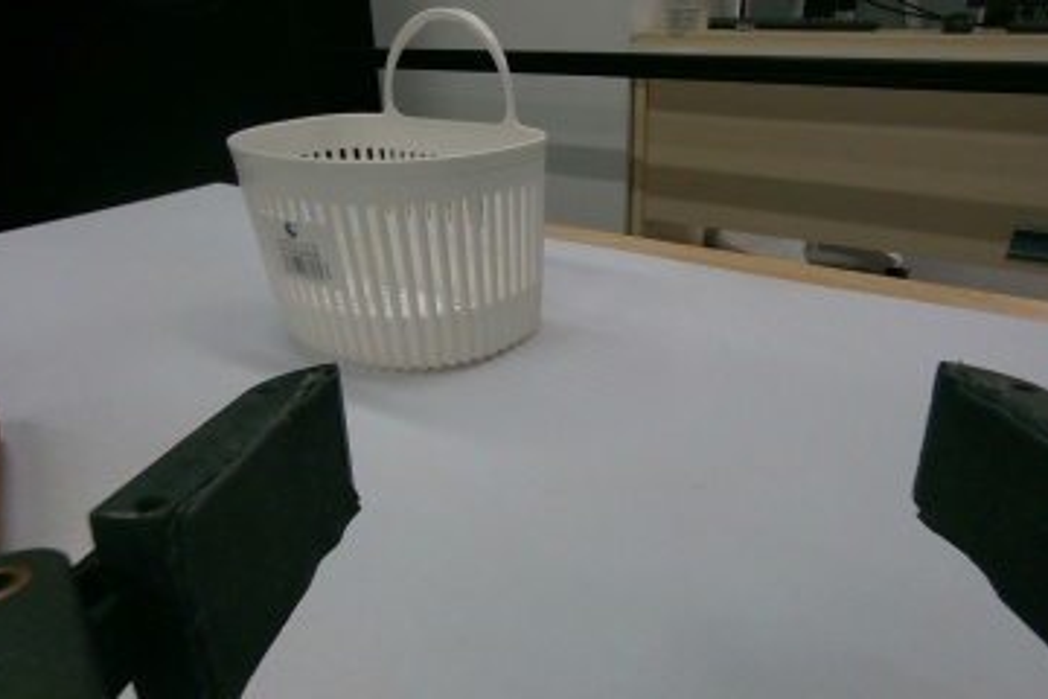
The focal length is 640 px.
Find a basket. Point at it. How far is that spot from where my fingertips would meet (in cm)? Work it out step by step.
Where the fingertips would meet: pixel (627, 386), depth: about 11.2 cm
Basket: pixel (394, 249), depth: about 26.9 cm
Forward = object depth - fingertip depth = 26.9 - 11.2 = 15.7 cm
Right of the fingertips: about -8.7 cm
Down from the fingertips: about -4.9 cm
Total distance = sqrt(forward^2 + right^2 + down^2) = sqrt(15.7^2 + (-8.7)^2 + (-4.9)^2) = 18.6 cm
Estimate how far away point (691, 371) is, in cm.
30.0
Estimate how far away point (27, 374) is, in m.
0.300
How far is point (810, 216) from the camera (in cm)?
138.9
